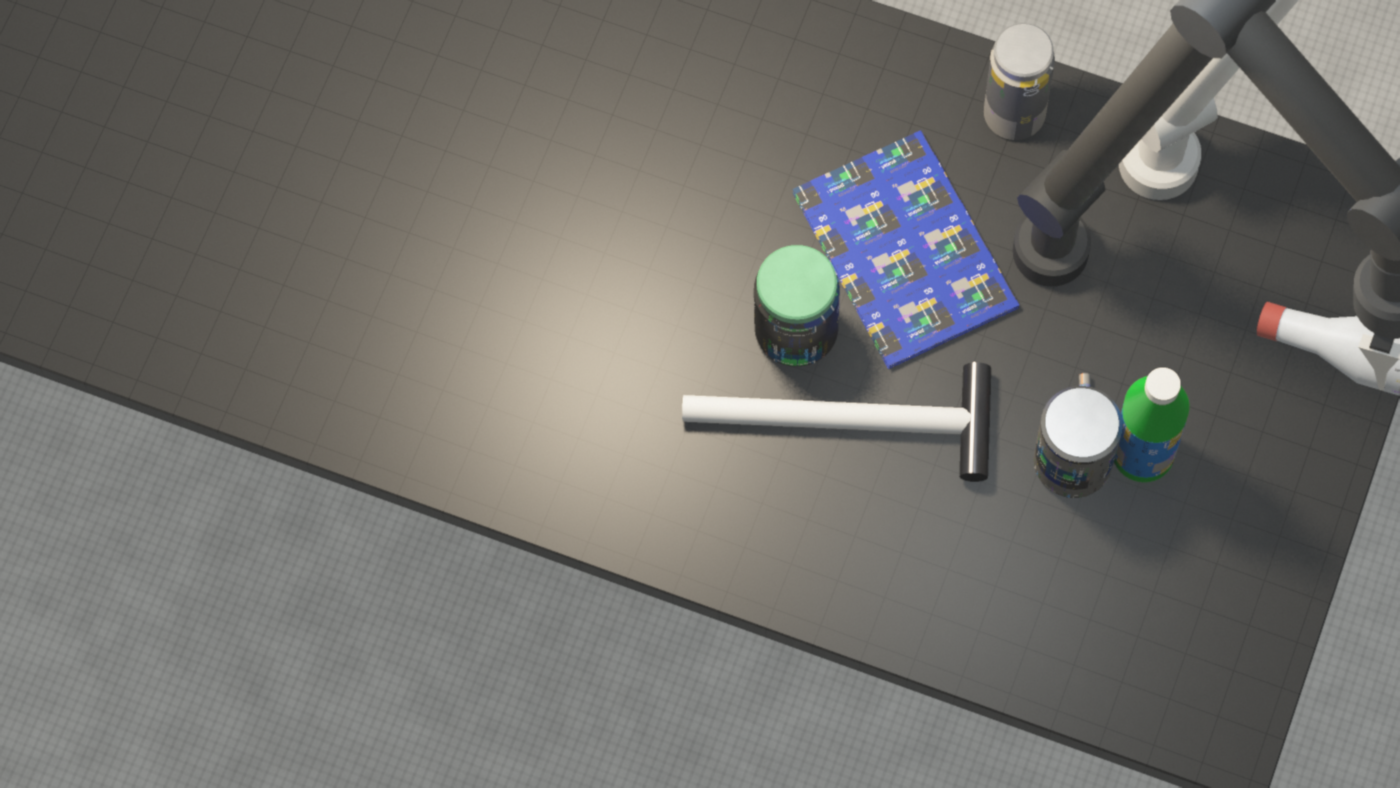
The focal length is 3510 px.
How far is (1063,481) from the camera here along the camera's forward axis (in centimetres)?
324.0

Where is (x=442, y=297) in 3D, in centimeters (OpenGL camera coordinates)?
(-24.7, 9.3, -336.6)

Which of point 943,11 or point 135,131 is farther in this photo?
point 943,11

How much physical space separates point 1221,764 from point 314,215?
1.01 meters

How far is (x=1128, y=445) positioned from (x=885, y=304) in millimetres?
283

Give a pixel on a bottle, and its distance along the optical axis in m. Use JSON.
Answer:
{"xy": [1152, 426], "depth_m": 3.157}

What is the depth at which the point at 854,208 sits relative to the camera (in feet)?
11.09

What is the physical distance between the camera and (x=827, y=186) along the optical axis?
3.39 m

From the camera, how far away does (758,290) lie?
127.23 inches

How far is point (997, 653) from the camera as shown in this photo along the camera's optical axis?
3231mm

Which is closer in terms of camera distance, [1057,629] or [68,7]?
[1057,629]

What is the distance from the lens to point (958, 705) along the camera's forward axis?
3238 millimetres

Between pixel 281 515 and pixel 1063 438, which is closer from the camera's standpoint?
pixel 1063 438

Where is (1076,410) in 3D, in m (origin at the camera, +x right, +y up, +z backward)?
(0.343, -0.015, -3.195)

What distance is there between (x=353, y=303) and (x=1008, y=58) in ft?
2.19

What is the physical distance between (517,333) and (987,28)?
50.43 inches

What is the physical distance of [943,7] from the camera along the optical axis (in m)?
4.45

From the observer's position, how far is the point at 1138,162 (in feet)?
11.03
